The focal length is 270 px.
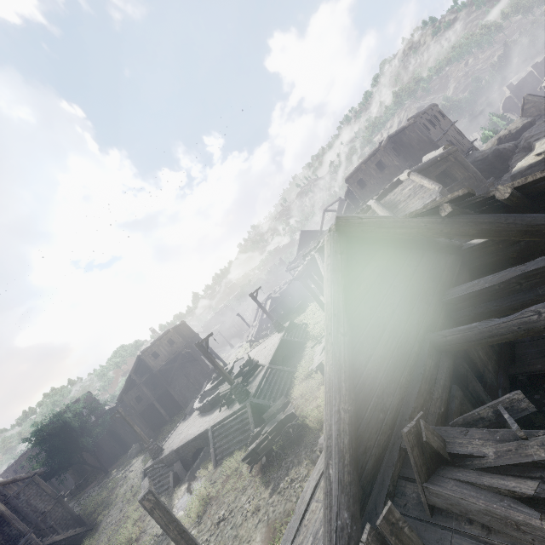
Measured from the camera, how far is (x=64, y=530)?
75.6ft

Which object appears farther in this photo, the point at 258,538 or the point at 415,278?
the point at 258,538

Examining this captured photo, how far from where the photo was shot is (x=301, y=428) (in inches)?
495

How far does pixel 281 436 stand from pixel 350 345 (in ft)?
33.4

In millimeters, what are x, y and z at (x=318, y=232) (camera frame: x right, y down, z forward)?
(8945, -7941, 53500)

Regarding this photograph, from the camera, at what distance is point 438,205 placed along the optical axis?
5066mm

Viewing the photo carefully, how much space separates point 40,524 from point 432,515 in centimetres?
3269

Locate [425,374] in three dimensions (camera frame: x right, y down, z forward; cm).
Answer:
(285, 189, 507)

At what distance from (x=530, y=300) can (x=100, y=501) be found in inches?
1461

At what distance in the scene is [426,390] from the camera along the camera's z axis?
16.1ft

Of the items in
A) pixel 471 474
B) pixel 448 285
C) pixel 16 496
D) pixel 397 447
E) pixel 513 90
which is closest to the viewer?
pixel 471 474

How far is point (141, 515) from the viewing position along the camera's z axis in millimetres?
18094

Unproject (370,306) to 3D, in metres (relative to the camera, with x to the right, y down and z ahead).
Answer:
(1.93, 0.67, 5.39)

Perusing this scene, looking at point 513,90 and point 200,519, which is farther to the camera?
point 513,90

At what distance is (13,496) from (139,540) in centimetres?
1499

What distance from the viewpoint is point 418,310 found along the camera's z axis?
6086mm

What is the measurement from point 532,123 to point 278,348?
110 ft

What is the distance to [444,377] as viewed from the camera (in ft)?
17.5

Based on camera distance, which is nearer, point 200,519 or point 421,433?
point 421,433

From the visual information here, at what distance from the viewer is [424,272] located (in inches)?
270

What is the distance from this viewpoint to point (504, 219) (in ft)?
15.9

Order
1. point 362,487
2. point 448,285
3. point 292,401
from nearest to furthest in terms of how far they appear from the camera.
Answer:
point 362,487, point 448,285, point 292,401

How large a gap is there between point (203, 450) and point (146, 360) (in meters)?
17.8
